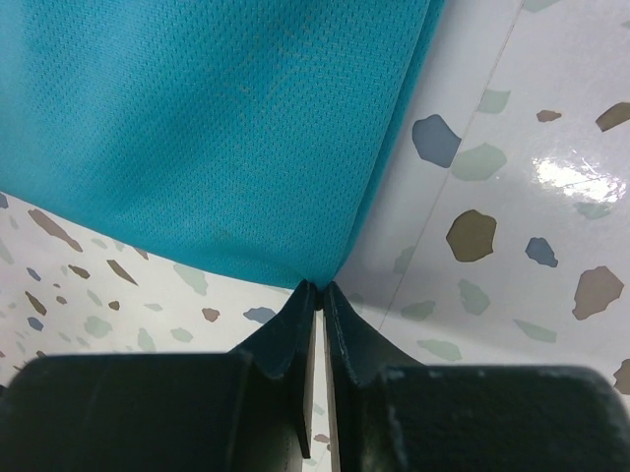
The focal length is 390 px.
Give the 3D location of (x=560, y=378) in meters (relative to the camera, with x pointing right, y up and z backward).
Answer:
(0.020, -0.011, -0.032)

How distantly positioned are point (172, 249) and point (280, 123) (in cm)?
6.6

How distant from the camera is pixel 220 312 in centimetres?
18.3

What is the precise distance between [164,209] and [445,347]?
0.378 ft

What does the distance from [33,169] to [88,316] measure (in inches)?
4.64

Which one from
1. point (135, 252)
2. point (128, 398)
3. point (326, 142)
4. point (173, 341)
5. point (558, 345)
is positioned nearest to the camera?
point (128, 398)

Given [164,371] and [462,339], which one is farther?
[462,339]

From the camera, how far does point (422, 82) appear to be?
101mm

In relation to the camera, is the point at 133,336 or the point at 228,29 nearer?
the point at 228,29

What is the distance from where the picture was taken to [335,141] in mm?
110

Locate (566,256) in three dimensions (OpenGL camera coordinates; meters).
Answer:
(0.072, -0.004, -0.114)

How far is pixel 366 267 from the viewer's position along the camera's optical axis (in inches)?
5.53

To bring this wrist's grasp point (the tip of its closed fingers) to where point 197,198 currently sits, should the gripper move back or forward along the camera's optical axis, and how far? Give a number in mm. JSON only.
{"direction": "back", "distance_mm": 22}

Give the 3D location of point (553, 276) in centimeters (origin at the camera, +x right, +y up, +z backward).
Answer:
(7.1, -1.1, -11.8)

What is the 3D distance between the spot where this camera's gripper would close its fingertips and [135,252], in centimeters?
9.2

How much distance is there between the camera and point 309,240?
12.7cm

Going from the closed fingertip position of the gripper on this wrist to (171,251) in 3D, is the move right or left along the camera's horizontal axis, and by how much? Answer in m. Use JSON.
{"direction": "left", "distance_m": 0.055}

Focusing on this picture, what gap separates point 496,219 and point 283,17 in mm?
81

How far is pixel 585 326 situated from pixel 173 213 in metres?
0.14

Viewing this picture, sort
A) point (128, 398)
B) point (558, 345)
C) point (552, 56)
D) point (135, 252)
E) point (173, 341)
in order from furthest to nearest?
point (173, 341), point (135, 252), point (558, 345), point (552, 56), point (128, 398)

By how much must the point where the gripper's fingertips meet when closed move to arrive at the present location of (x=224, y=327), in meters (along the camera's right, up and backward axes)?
(-0.046, -0.024, -0.039)

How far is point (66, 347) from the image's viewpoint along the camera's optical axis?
0.857 ft

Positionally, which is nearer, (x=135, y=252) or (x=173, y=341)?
(x=135, y=252)

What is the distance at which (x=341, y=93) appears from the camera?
103 millimetres

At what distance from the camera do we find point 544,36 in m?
0.09

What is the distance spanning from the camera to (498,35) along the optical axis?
9.0 cm

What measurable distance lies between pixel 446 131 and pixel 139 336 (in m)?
0.20
